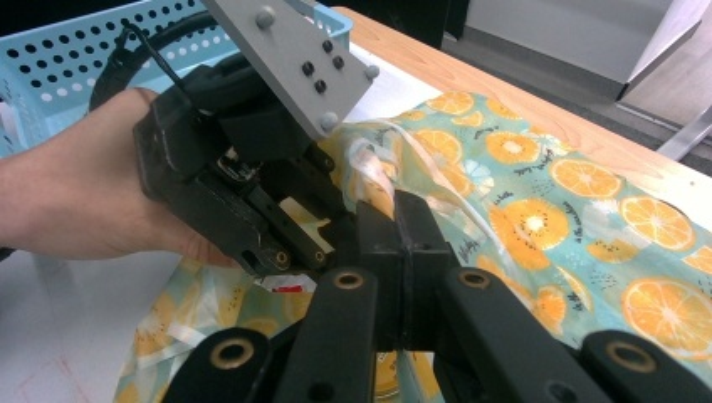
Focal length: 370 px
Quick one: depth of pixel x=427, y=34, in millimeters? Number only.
1378
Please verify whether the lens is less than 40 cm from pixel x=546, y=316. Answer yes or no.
yes
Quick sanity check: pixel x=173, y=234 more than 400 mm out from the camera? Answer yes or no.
no
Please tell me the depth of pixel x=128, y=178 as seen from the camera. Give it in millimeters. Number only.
161
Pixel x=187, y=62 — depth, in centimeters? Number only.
44.7
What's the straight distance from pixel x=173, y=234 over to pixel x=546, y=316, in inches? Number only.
8.5
